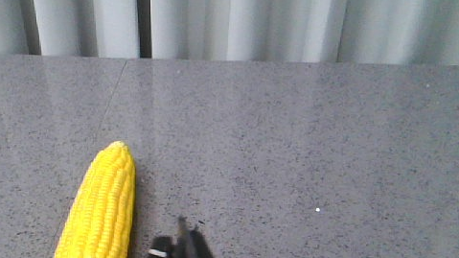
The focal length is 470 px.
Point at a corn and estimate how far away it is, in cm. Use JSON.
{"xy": [90, 255], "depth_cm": 32.4}
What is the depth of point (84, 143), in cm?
52.5
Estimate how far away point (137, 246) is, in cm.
39.3
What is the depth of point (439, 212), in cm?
42.5
